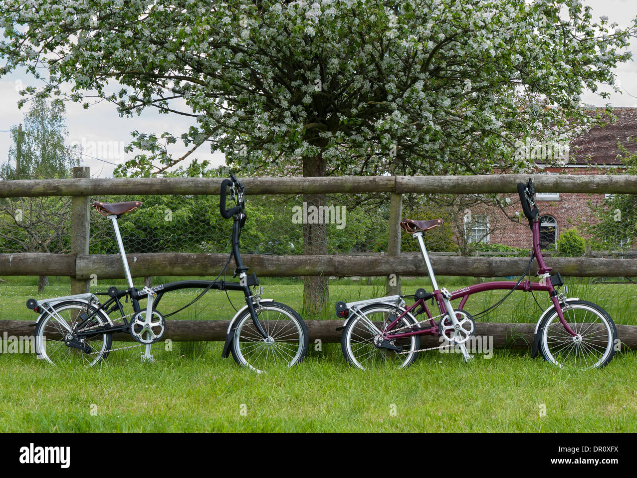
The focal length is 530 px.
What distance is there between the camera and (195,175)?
9579 mm

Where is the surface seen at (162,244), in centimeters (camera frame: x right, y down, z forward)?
(-173, 6, 590)

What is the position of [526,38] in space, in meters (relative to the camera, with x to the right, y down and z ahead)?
(2.97, -2.87, 7.62)

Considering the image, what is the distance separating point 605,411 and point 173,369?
3625 millimetres

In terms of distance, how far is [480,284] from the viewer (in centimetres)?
512

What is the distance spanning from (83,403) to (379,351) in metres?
2.72

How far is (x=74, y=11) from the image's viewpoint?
26.3 ft

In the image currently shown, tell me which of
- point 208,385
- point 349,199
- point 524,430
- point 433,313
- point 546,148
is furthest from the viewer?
point 546,148

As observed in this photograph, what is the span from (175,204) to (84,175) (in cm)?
102

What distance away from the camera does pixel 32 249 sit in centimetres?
1042

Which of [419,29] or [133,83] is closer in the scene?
[419,29]

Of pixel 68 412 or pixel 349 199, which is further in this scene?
pixel 349 199

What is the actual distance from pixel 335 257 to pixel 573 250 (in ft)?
66.6

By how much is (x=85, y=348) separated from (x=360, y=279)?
2900mm

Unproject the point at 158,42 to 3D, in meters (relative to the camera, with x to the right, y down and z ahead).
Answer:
(-2.52, -3.09, 8.38)

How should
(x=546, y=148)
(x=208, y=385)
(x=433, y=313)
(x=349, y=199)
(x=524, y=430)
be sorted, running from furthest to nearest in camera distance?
1. (x=546, y=148)
2. (x=349, y=199)
3. (x=433, y=313)
4. (x=208, y=385)
5. (x=524, y=430)

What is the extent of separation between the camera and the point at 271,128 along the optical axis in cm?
831

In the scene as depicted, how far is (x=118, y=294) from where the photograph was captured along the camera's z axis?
5.19 metres

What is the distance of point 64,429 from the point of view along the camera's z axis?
3.49m

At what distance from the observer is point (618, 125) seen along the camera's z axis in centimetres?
2952

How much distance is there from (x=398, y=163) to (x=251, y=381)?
246 inches

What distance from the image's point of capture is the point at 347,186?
5562 millimetres

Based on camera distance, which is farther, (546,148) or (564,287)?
(546,148)
